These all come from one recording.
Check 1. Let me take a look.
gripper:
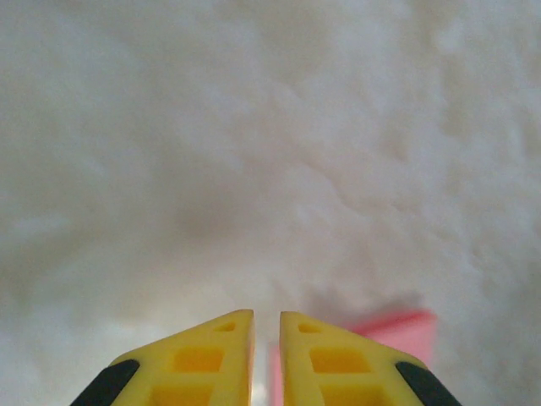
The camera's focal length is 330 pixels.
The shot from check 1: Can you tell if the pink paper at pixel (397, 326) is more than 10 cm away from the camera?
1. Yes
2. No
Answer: 1
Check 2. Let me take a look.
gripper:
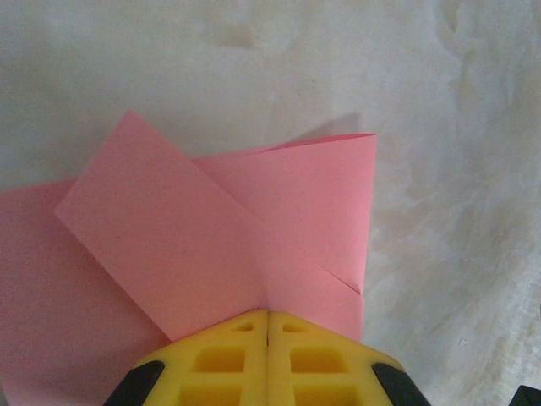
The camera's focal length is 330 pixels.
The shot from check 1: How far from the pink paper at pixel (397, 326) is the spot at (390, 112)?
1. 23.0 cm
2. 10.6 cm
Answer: 2
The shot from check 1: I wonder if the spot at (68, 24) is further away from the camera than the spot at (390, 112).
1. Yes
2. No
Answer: 2
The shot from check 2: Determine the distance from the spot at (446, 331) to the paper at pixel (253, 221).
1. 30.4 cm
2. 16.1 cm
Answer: 2
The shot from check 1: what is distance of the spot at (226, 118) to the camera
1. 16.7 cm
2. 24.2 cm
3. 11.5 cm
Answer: 3
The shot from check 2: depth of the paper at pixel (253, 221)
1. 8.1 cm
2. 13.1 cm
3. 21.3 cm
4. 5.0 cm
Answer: 1
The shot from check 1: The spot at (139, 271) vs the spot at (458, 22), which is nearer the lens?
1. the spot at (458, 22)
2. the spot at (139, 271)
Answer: 2
